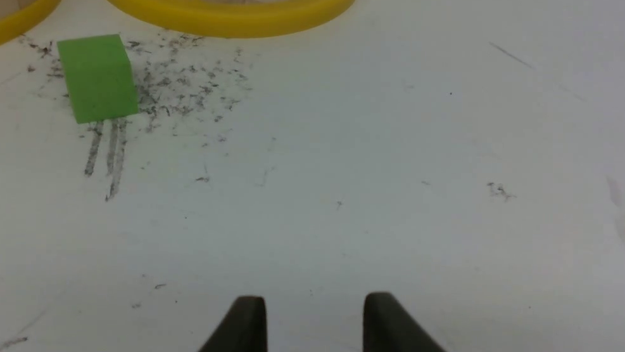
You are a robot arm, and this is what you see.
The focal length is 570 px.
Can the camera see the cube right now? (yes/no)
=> Yes.
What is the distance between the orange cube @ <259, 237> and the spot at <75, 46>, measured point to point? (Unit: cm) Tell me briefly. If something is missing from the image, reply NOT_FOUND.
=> NOT_FOUND
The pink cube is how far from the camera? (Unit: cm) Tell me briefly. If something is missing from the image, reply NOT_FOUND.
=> NOT_FOUND
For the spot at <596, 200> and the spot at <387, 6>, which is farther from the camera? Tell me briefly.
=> The spot at <387, 6>, by depth.
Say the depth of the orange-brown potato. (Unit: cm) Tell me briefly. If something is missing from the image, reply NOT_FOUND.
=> NOT_FOUND
